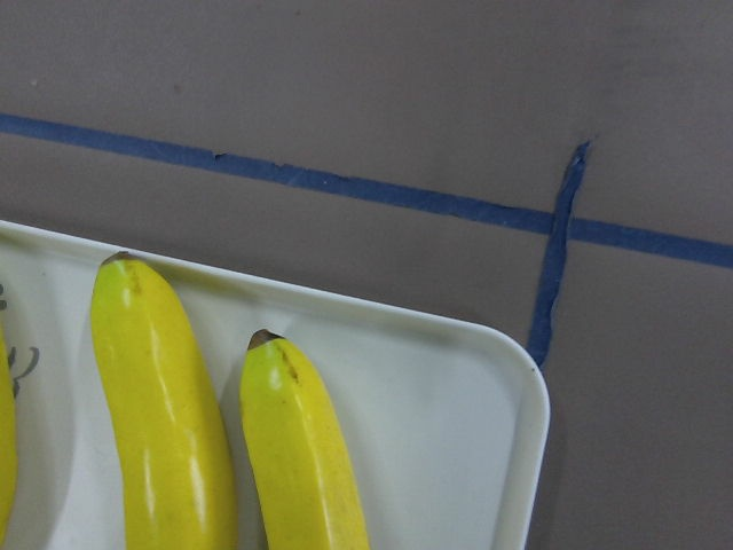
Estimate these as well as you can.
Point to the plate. (458, 413)
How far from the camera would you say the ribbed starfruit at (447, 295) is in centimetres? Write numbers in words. Can't see any ribbed starfruit
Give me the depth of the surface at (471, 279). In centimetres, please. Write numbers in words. Twenty-four centimetres
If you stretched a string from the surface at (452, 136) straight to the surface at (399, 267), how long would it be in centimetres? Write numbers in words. Seven centimetres
